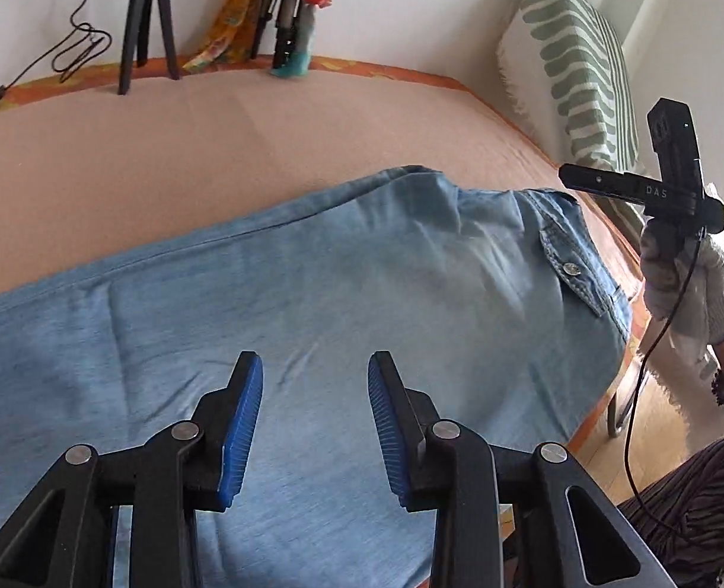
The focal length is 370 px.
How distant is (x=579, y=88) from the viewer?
58.2 centimetres

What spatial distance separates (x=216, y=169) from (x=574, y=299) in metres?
0.361

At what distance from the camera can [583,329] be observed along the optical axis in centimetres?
30.2

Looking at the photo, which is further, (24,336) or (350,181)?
(350,181)

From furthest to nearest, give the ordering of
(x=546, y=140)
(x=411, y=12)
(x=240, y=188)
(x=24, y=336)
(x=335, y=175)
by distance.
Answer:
1. (x=546, y=140)
2. (x=411, y=12)
3. (x=335, y=175)
4. (x=240, y=188)
5. (x=24, y=336)

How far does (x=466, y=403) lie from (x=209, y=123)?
34.8 cm

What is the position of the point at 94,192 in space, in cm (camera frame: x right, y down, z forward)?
(-21.4, -7.9, 22.8)

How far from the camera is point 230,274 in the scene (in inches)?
8.72

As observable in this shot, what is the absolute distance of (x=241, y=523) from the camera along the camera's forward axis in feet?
0.455

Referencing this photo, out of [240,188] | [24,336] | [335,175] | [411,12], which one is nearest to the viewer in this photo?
[24,336]

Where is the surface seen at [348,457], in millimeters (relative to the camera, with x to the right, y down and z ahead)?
(-5, 85, 176)

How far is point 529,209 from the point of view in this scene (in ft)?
1.228

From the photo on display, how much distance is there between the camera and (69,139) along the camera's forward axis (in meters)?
0.250

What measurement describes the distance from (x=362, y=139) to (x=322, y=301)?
0.240m

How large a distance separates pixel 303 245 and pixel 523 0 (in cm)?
81.5

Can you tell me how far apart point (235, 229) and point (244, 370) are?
0.545ft

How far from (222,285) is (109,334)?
0.253 ft

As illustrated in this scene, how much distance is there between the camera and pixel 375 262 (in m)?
0.269

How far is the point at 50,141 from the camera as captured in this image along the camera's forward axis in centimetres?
24.1

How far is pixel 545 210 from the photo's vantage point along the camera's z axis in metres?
0.382

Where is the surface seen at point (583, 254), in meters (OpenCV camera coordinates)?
(0.252, -0.039, 0.356)

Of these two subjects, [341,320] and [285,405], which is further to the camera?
[341,320]

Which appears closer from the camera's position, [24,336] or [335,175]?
[24,336]
